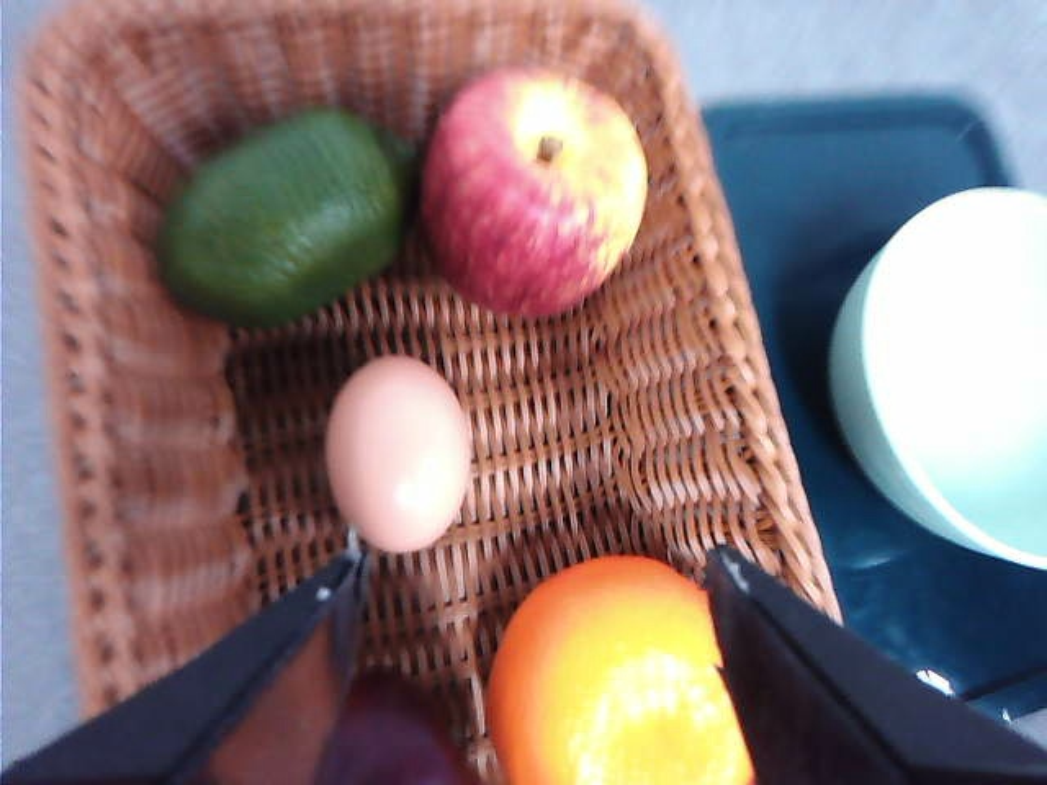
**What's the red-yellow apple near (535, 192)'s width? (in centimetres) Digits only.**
6.7

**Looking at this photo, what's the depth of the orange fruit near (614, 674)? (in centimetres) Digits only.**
19.8

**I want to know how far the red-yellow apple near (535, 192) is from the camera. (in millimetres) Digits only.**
209

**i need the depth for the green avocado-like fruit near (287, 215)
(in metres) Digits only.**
0.207

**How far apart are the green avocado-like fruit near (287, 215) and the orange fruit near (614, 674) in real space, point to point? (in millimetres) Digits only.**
154

